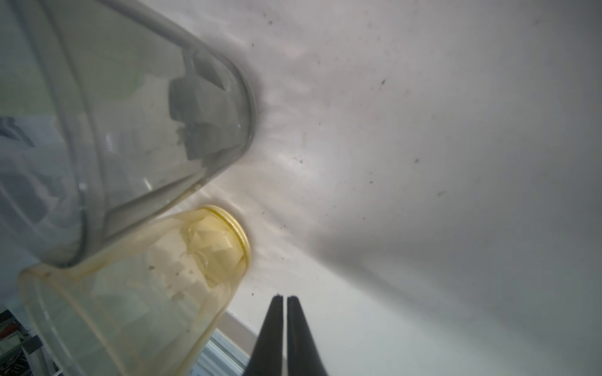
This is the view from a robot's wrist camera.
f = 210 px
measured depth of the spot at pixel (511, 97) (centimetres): 6.5
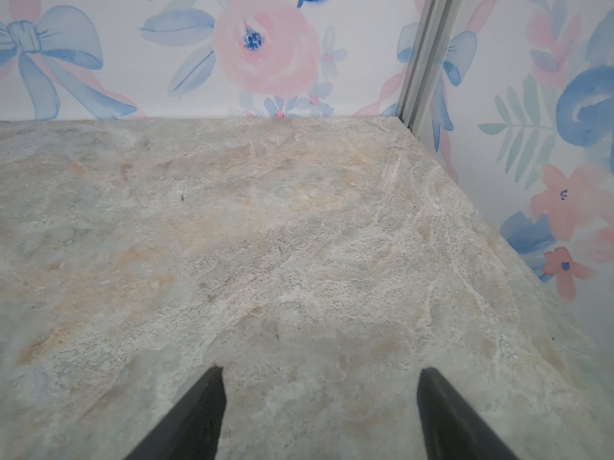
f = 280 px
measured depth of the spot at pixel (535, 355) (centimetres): 19.7
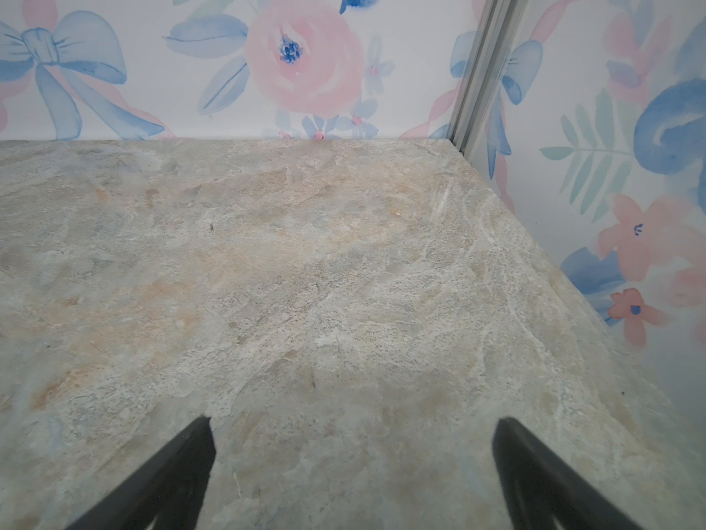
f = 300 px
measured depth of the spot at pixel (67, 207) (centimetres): 26.6
